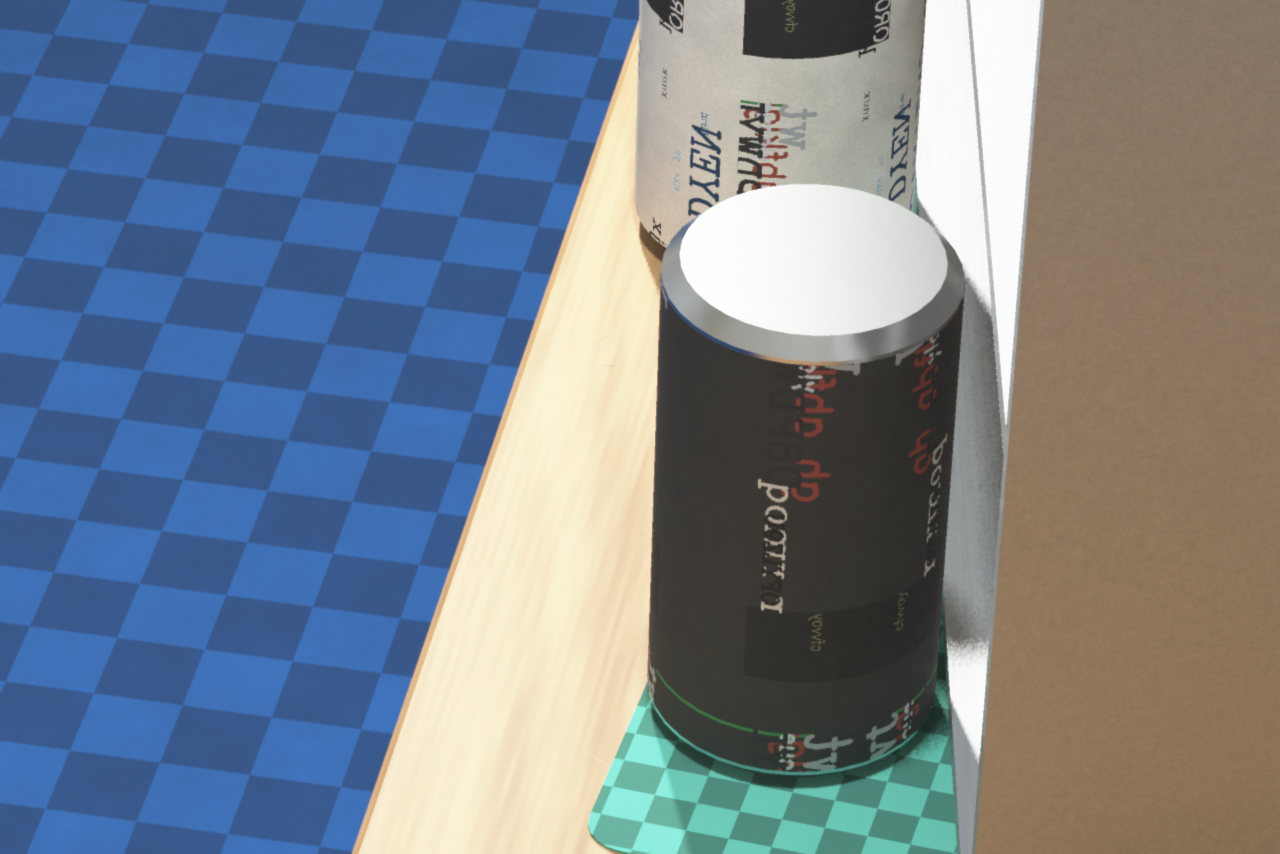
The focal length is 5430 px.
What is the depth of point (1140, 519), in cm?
109.1
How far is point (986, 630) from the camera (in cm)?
125.8
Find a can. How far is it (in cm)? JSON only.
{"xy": [802, 477], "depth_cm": 116.9}
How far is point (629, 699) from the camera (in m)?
1.246
